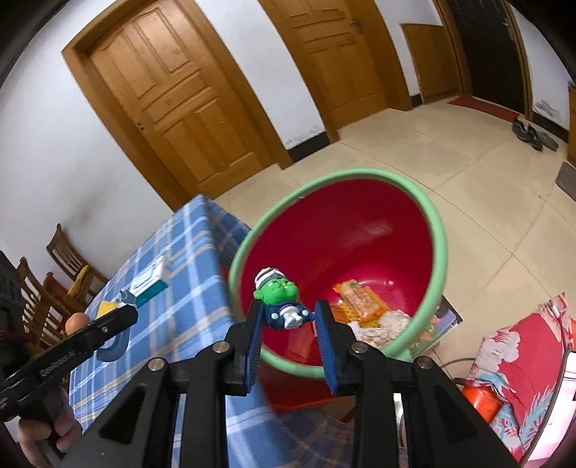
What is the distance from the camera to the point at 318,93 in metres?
1.309

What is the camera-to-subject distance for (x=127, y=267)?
1.314 feet

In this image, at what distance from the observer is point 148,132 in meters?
1.271

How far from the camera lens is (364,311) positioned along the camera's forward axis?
37.3cm

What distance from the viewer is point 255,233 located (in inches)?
11.81

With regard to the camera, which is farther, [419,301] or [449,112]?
[449,112]

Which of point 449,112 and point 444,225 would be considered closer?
point 444,225

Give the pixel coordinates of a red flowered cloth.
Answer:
(522, 364)

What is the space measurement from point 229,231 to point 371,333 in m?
0.356

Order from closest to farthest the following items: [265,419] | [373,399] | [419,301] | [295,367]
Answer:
[373,399]
[265,419]
[295,367]
[419,301]

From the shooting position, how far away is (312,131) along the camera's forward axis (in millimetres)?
1496

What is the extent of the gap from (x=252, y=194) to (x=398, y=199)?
4.729 ft

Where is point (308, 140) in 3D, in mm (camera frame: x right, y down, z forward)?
(149, -830, 1525)

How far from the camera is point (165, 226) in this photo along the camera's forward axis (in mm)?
415

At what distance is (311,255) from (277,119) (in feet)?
4.471

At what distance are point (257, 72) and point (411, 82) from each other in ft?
4.683

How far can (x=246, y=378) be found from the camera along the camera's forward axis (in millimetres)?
67

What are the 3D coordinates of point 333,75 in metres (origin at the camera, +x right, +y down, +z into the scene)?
(0.375, -1.470, 1.402)
